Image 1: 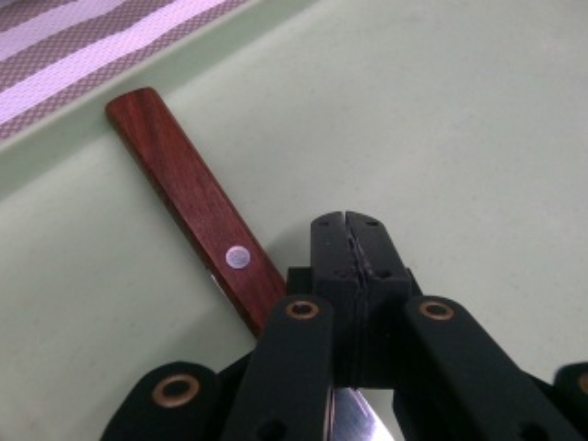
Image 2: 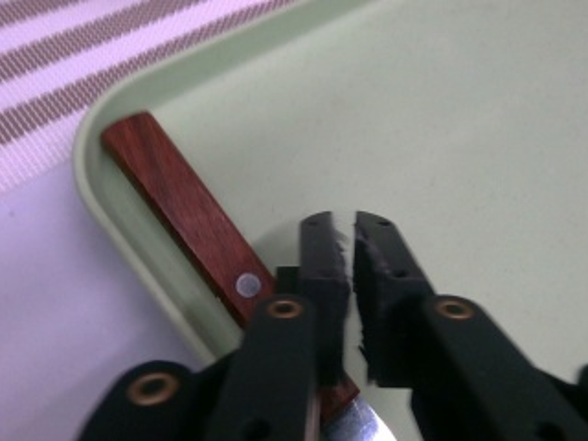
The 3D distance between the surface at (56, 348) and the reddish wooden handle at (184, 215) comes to 0.045 meters.
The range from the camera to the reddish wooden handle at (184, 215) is 0.111 meters.
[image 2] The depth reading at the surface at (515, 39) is 0.181 meters.
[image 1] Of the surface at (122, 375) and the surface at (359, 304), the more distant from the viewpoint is the surface at (122, 375).
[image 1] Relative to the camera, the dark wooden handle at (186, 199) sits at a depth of 0.112 meters.
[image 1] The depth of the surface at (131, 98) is 0.122 meters.
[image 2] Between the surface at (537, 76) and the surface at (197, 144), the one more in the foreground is the surface at (197, 144).
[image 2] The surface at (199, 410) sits 0.056 meters from the camera.
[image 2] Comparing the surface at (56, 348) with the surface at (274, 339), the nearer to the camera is the surface at (274, 339).
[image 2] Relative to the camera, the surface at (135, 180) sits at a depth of 0.115 meters.
